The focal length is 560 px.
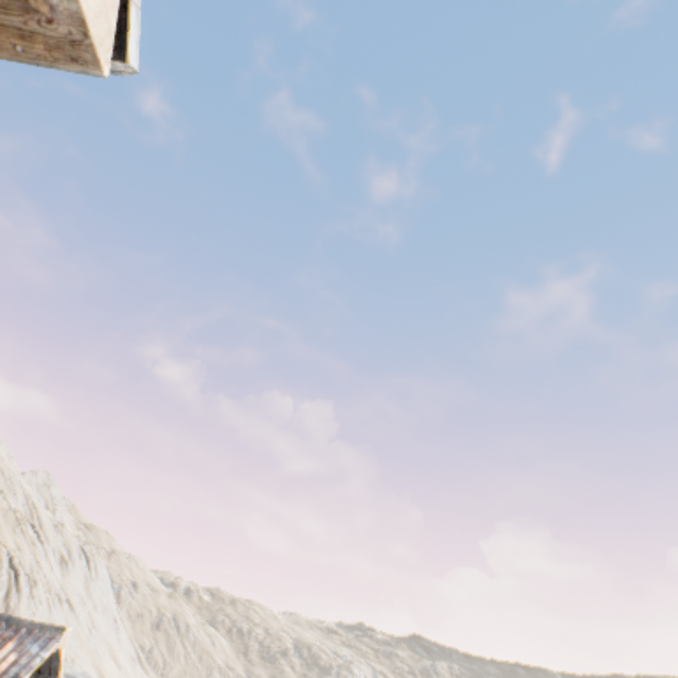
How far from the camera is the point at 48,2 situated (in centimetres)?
162

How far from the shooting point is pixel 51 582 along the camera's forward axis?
6266 centimetres

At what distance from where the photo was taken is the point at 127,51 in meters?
1.83

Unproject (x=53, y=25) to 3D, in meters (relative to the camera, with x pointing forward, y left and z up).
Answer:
(1.67, 0.78, 0.87)

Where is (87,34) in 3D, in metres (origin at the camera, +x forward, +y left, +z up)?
(1.67, 0.69, 0.85)

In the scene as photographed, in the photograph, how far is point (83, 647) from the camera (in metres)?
60.1

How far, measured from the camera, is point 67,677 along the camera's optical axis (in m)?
31.3

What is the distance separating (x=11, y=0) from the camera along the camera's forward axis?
164 cm

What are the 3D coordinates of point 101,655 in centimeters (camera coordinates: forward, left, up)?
(6288, 2524, -3456)

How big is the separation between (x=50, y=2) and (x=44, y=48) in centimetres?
15

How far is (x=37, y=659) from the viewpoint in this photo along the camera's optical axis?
8.92m

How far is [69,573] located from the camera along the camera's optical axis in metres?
79.5

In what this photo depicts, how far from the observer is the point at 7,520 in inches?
2485
